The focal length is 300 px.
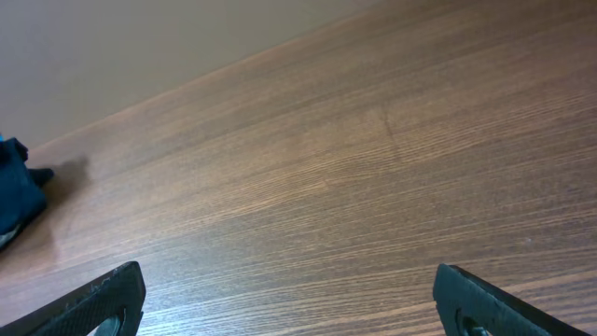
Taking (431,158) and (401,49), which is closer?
(431,158)

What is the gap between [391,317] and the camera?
20.0 centimetres

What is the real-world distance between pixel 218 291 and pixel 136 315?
18.3cm

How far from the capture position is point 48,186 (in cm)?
52.6

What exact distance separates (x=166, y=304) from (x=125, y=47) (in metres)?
0.490

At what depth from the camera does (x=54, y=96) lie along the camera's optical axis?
24.06 inches

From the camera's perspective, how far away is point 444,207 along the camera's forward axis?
0.238m

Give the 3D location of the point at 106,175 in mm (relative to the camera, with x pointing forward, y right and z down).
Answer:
(471, -296, 14)

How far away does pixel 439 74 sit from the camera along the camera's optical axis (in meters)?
0.349

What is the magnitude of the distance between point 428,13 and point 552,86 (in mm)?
233

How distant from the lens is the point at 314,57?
48.6cm

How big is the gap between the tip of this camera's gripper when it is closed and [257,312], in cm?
16.4

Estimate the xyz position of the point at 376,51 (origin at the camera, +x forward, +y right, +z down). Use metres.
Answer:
(0.430, 0.115, -0.164)

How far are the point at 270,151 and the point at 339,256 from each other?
164mm

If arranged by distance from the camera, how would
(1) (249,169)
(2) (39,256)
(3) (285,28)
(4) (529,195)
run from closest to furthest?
(4) (529,195), (1) (249,169), (2) (39,256), (3) (285,28)

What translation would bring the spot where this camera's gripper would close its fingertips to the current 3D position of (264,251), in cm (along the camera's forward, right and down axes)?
(17.6, -2.8, 4.1)

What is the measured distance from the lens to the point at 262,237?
0.925 ft

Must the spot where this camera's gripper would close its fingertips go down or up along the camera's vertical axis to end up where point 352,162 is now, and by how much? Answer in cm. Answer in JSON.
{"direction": "up", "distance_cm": 3.9}

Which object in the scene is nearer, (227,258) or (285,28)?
(227,258)

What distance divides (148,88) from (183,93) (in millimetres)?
94

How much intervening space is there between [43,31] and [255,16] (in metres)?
0.371

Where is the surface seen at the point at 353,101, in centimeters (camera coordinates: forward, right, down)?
(37.2, 7.1, -8.1)

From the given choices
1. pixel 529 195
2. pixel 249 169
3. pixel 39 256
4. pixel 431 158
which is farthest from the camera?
pixel 39 256

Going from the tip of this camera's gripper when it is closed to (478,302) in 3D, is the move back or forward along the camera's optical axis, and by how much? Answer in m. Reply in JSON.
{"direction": "back", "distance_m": 0.020}

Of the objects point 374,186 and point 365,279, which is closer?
point 365,279

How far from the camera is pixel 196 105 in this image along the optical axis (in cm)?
52.2

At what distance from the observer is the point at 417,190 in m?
0.256
